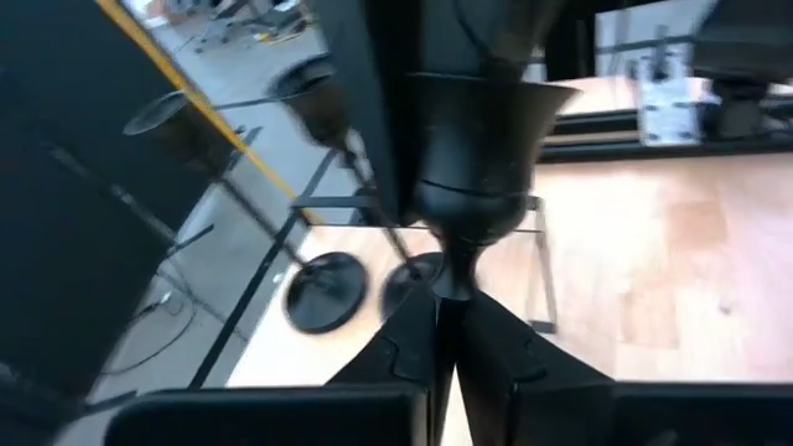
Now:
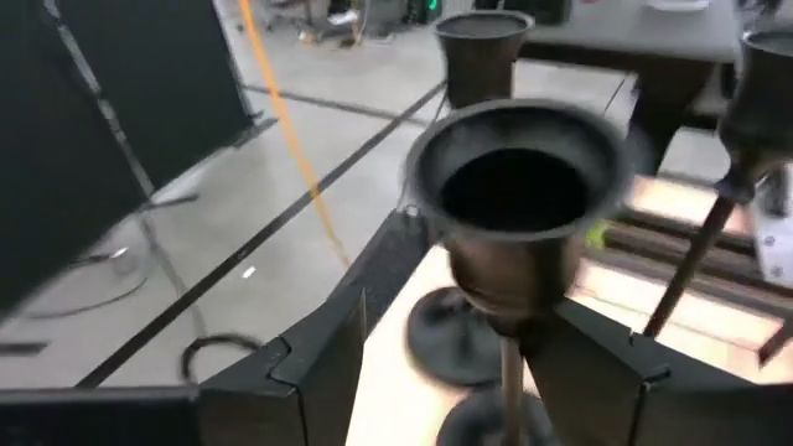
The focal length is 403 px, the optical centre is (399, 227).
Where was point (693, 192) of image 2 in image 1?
[589, 81]
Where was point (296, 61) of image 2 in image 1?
[259, 64]
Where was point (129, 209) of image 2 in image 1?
[160, 257]
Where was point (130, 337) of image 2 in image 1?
[199, 364]
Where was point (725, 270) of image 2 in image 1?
[612, 150]
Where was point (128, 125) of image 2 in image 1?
[130, 187]
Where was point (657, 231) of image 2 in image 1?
[553, 133]
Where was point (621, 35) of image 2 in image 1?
out of view
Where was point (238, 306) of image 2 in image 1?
hidden
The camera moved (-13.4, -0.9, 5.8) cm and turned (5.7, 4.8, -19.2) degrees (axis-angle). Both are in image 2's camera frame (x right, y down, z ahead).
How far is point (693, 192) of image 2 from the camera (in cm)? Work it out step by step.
In image 1: (589, 81)
Lens distortion: small
Corrected for the turn = (589, 81) rotated by (-5.7, -4.8, 19.2) degrees = (574, 189)
Disparity in x = 574 − 693 = -119 px
Pixels from centre = 574 − 399 = 175 px
Depth = (focal length × move right − pixels from centre × move ahead) ÷ disparity = (403 × (-13.4) − 175 × 5.8) ÷ (-119) = (-5400.2 − 1015) ÷ (-119) = -6415.2 ÷ (-119) = 53.9 cm
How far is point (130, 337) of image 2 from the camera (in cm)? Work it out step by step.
In image 1: (199, 364)
Lens distortion: small
Corrected for the turn = (199, 364) rotated by (-5.7, -4.8, 19.2) degrees = (104, 331)
Disparity in x = 104 − 130 = -26 px
Pixels from centre = 104 − 399 = -295 px
Depth = (focal length × move right − pixels from centre × move ahead) ÷ disparity = (403 × (-13.4) − (-295) × 5.8) ÷ (-26) = (-5400.2 − (-1711)) ÷ (-26) = -3689.2 ÷ (-26) = 141.9 cm
